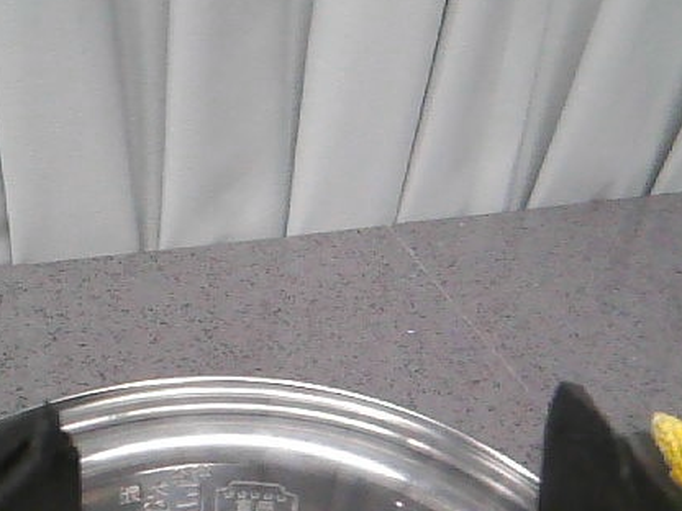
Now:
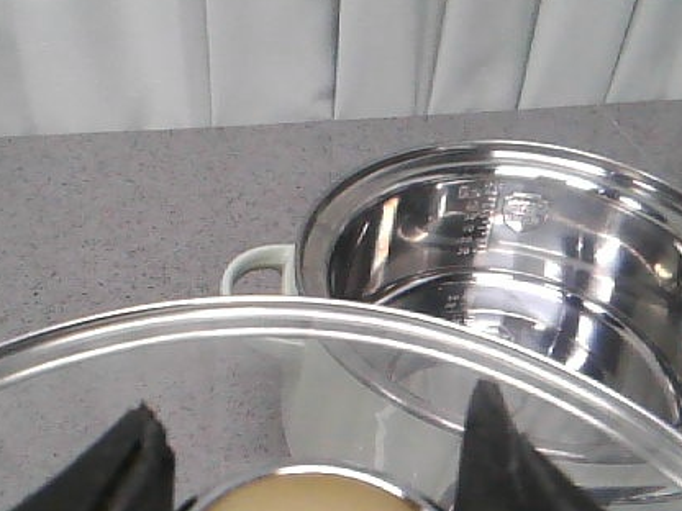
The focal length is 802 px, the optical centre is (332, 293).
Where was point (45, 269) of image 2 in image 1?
out of view
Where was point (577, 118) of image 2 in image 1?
[363, 246]
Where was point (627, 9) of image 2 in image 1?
[414, 106]
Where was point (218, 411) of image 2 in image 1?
out of view
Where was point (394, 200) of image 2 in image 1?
out of view
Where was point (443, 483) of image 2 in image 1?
out of view
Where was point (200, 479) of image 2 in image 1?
out of view
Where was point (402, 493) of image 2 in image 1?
moved
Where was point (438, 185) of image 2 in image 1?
hidden
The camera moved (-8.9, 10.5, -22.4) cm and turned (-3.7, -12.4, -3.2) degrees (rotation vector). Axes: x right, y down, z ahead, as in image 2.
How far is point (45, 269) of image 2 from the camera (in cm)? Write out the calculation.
In image 1: out of view, so can't triangulate
Depth ~ 58.6 cm
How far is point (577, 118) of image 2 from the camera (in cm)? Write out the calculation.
In image 1: (363, 246)
Lens distortion: small
Corrected for the turn = (363, 246) rotated by (3.7, 12.4, 3.2) degrees = (546, 198)
Shift in y = 198 - 118 = 80 px
Pixels from centre = 198 - 293 = -95 px
Depth = (focal length * move down - pixels from centre * move ahead) / shift = (802 * 10.5 - (-95) * (-22.4)) / 80 = (8421 - 2128) / 80 = 6293 / 80 = 78.7 cm
